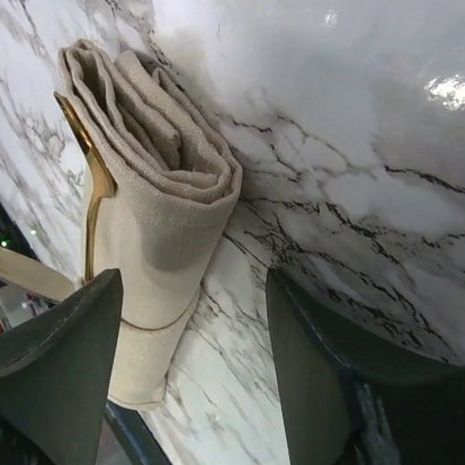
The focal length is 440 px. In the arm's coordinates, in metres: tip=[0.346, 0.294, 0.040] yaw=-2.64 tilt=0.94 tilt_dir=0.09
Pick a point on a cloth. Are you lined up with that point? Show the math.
Cloth: pixel (177, 172)
Spot straight below the gripper: (244, 253)
Error right in the picture ~ -0.006 m
Error up in the picture ~ 0.036 m
Picture right, in the arm's axes = (cos(yaw), sin(yaw)) = (cos(-2.64), sin(-2.64)) = (-0.877, -0.481)
Picture up, in the arm's axes = (-sin(yaw), cos(yaw)) = (0.481, -0.877)
Move = error right * picture right + error up * picture up = -0.006 * (-0.877, -0.481) + 0.036 * (0.481, -0.877) = (0.023, -0.029) m
Target = tip + move = (0.346, 0.294) + (0.023, -0.029) = (0.369, 0.265) m
Distance to move = sqrt(0.023**2 + (-0.029)**2) = 0.037 m
Lined up (within 0.02 m)? 0.037 >= 0.02, so no
